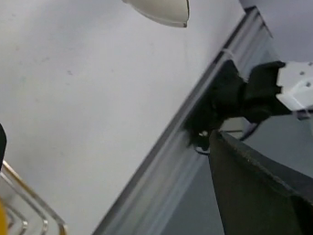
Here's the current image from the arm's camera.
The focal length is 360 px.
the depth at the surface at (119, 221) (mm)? 514
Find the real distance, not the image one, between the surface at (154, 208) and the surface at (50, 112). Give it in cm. 22.8
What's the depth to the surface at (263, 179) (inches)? 3.8
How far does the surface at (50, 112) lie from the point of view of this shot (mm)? 447
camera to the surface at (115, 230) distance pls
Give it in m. 0.508
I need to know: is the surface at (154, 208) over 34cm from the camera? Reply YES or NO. YES
